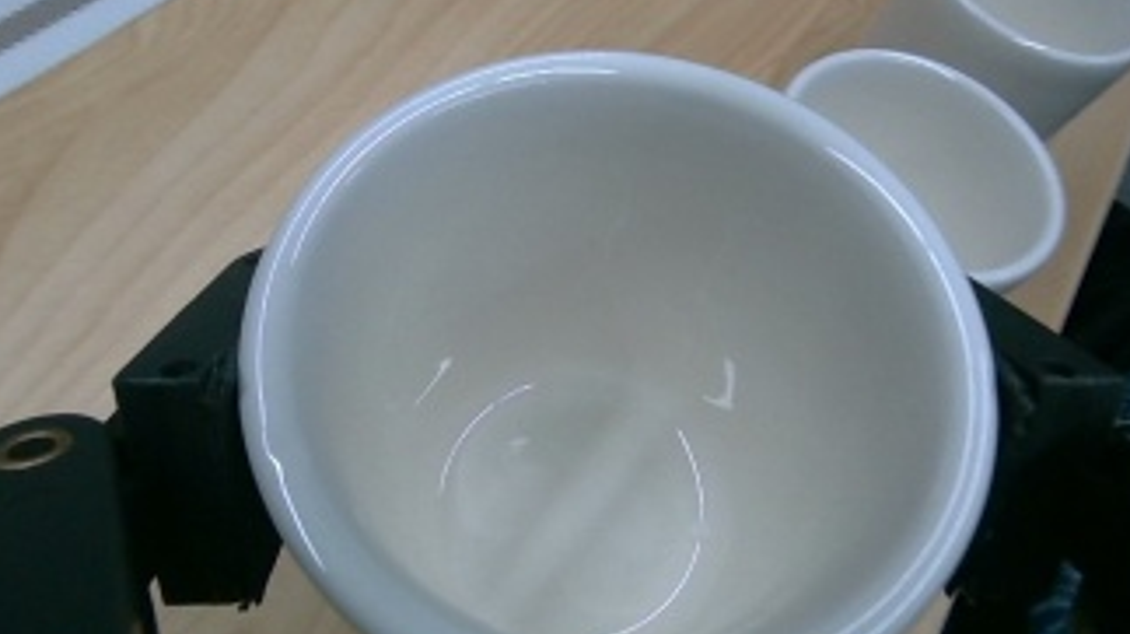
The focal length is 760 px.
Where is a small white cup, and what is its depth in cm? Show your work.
Position in the image: (939, 127)
Endpoints: (850, 53), (1052, 252)
Apparent size = sqrt((1052 - 850)^2 + (252 - 53)^2) = 284 px
True size ≈ 6.0 cm
Distance = focal length * true size / apparent size = 760 * 6.0 / 284 = 16.1 cm
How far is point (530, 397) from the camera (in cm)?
11.4
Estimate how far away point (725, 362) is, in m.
0.105
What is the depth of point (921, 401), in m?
0.082
